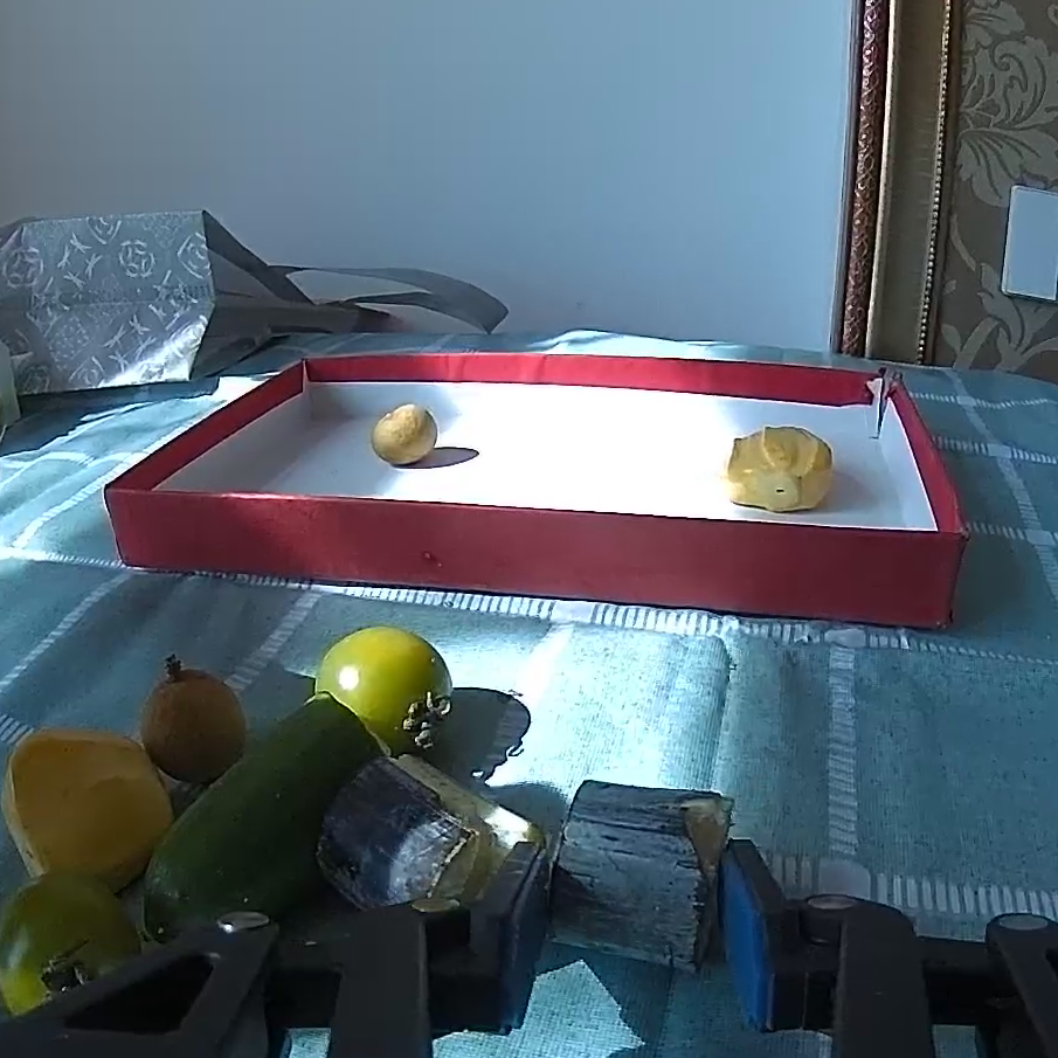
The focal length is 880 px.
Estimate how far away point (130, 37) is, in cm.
64.0
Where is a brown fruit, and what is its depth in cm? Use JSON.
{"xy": [193, 721], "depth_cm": 20.3}
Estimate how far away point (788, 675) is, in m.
0.256
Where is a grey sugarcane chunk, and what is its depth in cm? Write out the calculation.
Pixel: (641, 853)
Endpoints: (624, 958), (649, 786)
Span in the image = √((649 − 624)² + (958 − 786)²) = 174 px
Actual span ≈ 2.9 cm
Depth = focal length × actual span ÷ span in the image = 880 × 2.9 ÷ 174 = 14.7 cm
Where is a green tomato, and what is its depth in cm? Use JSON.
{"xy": [384, 672], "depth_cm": 20.8}
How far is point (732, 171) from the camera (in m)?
0.664
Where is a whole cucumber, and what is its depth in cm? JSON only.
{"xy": [255, 824], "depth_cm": 16.4}
